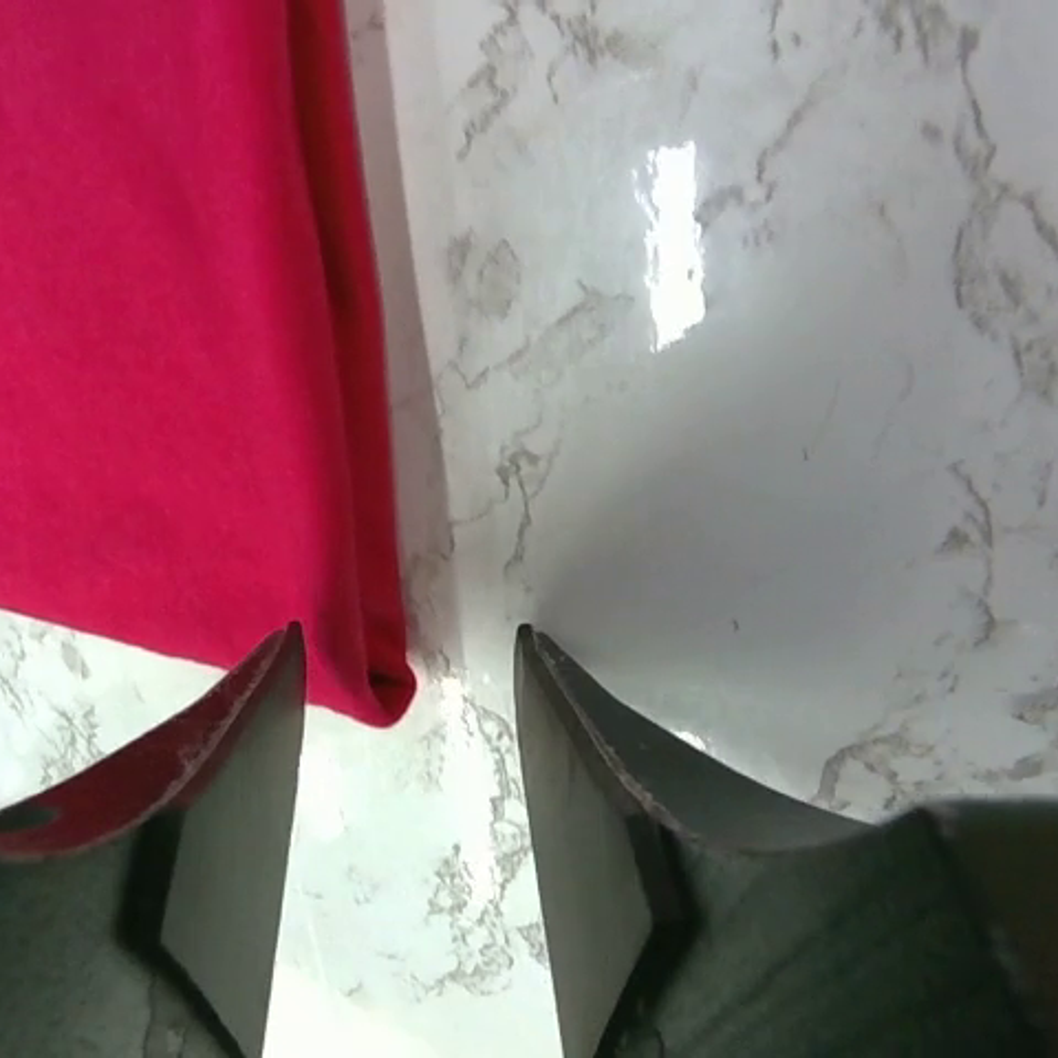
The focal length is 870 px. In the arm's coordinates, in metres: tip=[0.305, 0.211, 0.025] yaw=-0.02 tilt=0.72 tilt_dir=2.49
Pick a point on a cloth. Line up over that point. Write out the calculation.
Cloth: pixel (49, 243)
Where the gripper would land: (454, 613)
Offset right in the picture: about -0.086 m
Offset up in the picture: about 0.061 m
Picture right, in the arm's axes = (cos(yaw), sin(yaw)) = (cos(-0.02), sin(-0.02)) = (1.000, -0.020)
Picture up, in the arm's axes = (-sin(yaw), cos(yaw)) = (0.020, 1.000)
Move = offset right * picture right + offset up * picture up = -0.086 * (1.000, -0.020) + 0.061 * (0.020, 1.000) = (-0.085, 0.063) m
Target = tip + move = (0.305, 0.211) + (-0.085, 0.063) = (0.220, 0.274) m
Distance to move = sqrt((-0.085)^2 + 0.063^2) = 0.106 m
Already lined up (within 0.02 m)? 0.106 >= 0.02, so no
